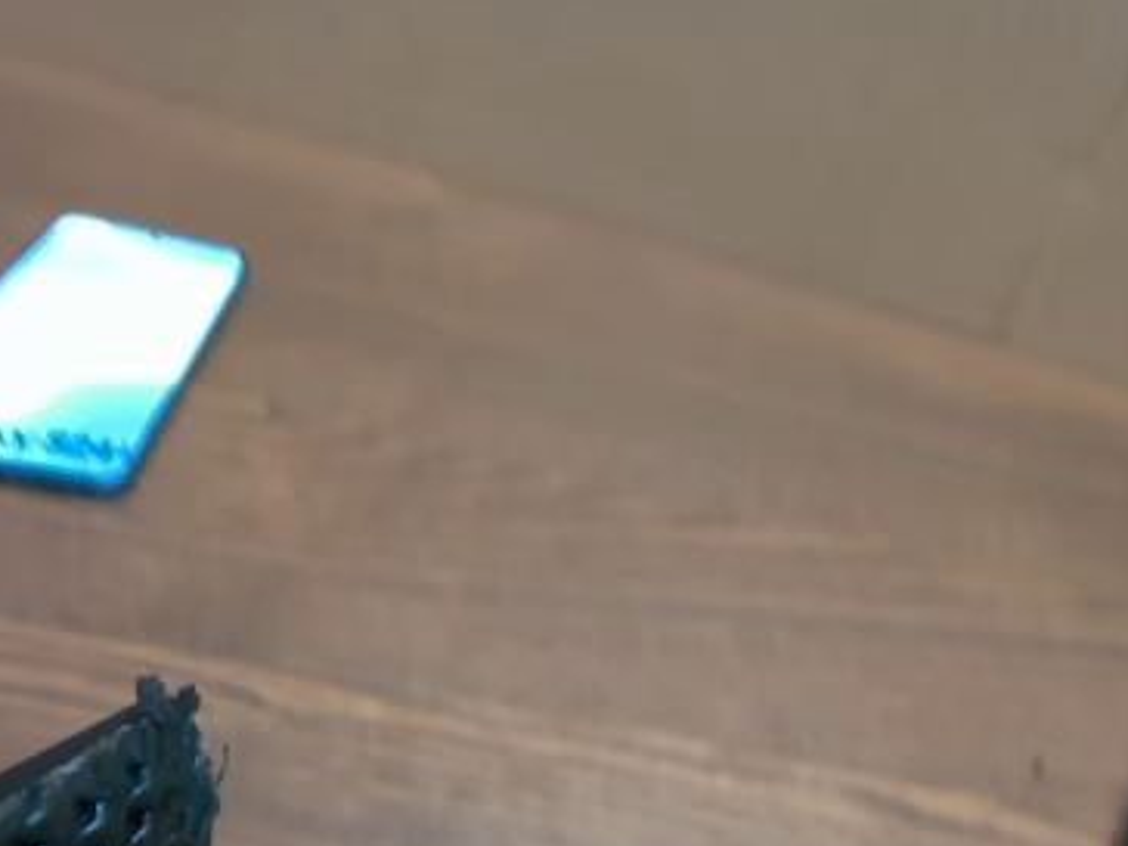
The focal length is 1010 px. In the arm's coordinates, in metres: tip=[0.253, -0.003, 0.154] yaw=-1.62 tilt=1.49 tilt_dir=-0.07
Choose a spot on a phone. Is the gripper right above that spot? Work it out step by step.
Phone: pixel (32, 401)
Going straight down, the gripper lands: below the image
Gap right in the image ≈ -0.172 m
Gap up in the image ≈ 0.211 m
Image right, in the arm's axes = (cos(yaw), sin(yaw)) = (cos(-1.62), sin(-1.62)) = (-0.049, -0.999)
Image up, in the arm's axes = (-sin(yaw), cos(yaw)) = (0.999, -0.049)
Move = gap right · image right + gap up · image up = -0.172 · (-0.049, -0.999) + 0.211 · (0.999, -0.049) = (0.219, 0.161) m
Goal = tip + move = (0.253, -0.003) + (0.219, 0.161) = (0.472, 0.158) m
Length of the move = √(0.219² + 0.161²) = 0.272 m
Lined up (within 0.02 m)? 0.272 ≥ 0.02, so no
